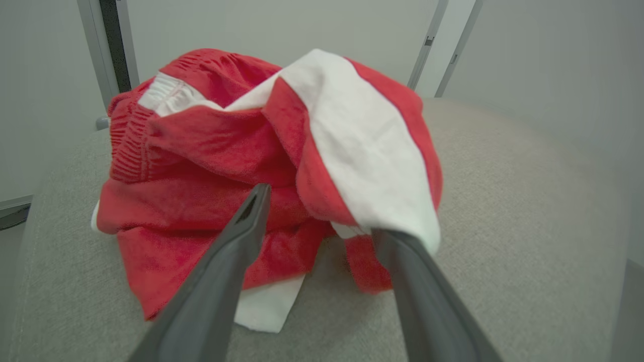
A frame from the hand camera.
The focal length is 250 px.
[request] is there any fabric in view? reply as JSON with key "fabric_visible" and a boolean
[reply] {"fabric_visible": true}
[request] Is the spot at (540, 46) nearer to the camera than the spot at (101, 261), or the other way round?
[reply] the spot at (101, 261)
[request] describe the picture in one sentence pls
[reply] Two dark gripper fingers reach toward a crumpled red and white piece of clothing on a grey surface, with pale panels behind.
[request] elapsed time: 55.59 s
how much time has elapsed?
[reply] 55.59 s
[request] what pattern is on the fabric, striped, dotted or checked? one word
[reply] Striped
[request] the spot at (452, 245) or the clothing located at (282, 176) nearer to camera
[reply] the clothing located at (282, 176)
[request] How much farther away does the spot at (450, 66) sit than the spot at (303, 43) (centimeters)?
[reply] about 21.9 cm
